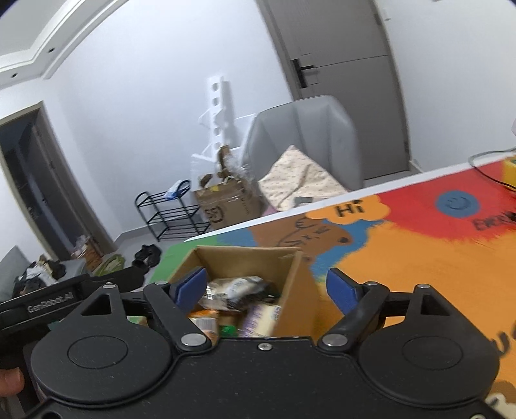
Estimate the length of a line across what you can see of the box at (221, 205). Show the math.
Actual size ~ 43.3 cm
Edge pixels: (204, 212), (254, 194)
Size in pixels = sqrt((254 - 204)**2 + (212 - 194)**2) = 53 px
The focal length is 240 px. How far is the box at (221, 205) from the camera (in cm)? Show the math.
Depth = focal length * actual size / size in pixels = 240 * 43.3 / 53 = 196.1 cm
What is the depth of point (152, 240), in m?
2.383
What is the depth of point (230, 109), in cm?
178.6
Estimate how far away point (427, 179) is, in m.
0.448
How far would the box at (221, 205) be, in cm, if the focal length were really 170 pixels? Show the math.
Depth = focal length * actual size / size in pixels = 170 * 43.3 / 53 = 138.9 cm
